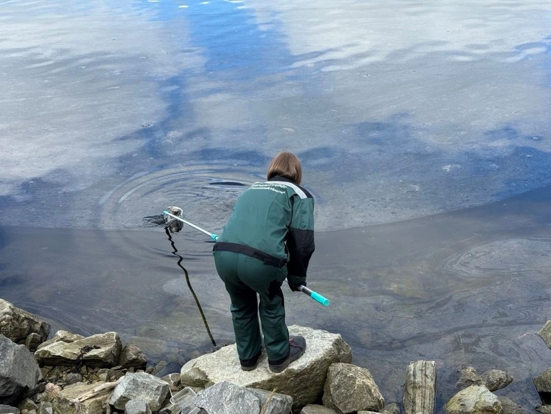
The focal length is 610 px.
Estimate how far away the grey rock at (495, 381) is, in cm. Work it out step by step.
Edges: (484, 384), (510, 375)
Actual span ≈ 15.8 cm
Span in the image = sqrt((510 - 484)^2 + (384 - 375)^2) = 28 px
Distance from the camera = focal length * actual span / span in the image = 610 * 15.8 / 28 = 344.2 cm
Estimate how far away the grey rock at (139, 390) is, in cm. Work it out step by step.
Edges: (112, 391), (168, 393)
Actual span ≈ 28.9 cm
Span in the image = sqrt((168 - 112)^2 + (393 - 391)^2) = 56 px
Distance from the camera = focal length * actual span / span in the image = 610 * 28.9 / 56 = 314.8 cm
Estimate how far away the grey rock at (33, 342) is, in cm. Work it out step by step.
Edges: (38, 334), (28, 349)
Actual span ≈ 12.4 cm
Span in the image = sqrt((38 - 28)^2 + (349 - 334)^2) = 18 px
Distance from the camera = focal length * actual span / span in the image = 610 * 12.4 / 18 = 420.2 cm
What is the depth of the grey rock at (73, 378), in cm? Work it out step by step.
Edges: (65, 380), (82, 376)
Actual span ≈ 10.3 cm
Span in the image = sqrt((82 - 65)^2 + (380 - 376)^2) = 17 px
Distance from the camera = focal length * actual span / span in the image = 610 * 10.3 / 17 = 369.6 cm
